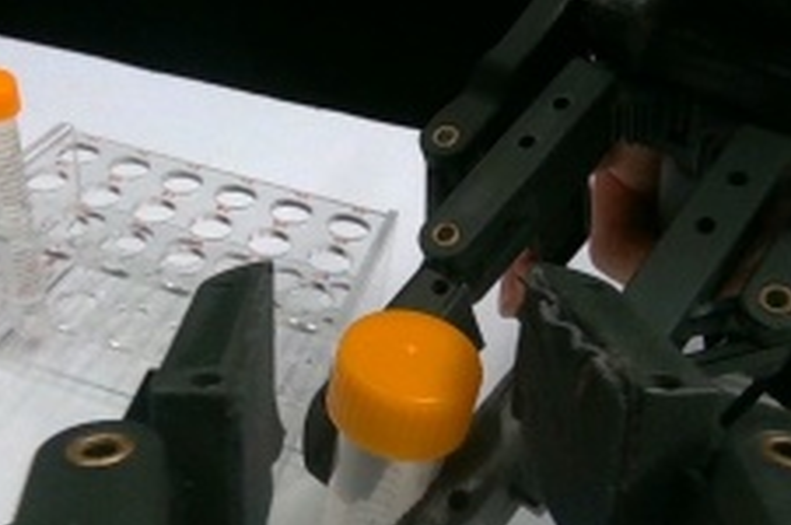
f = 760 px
The width of the orange cap at (x=407, y=372) is 2.0 cm.
The orange cap at (x=407, y=372) is at a depth of 10.6 cm.
